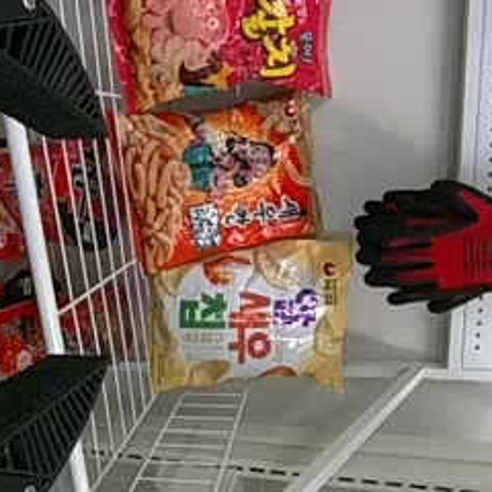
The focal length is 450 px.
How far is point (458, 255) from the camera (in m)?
0.444
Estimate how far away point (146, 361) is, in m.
0.606
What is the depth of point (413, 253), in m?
0.441
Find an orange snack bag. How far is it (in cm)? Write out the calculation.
Position in the image: (218, 165)
Edge pixels: (130, 196), (311, 170)
Span in the image = sqrt((311 - 130)**2 + (196 - 170)**2) = 183 px
True span ~ 19.8 cm
Distance = focal length * true span / span in the image = 450 * 19.8 / 183 = 48.7 cm
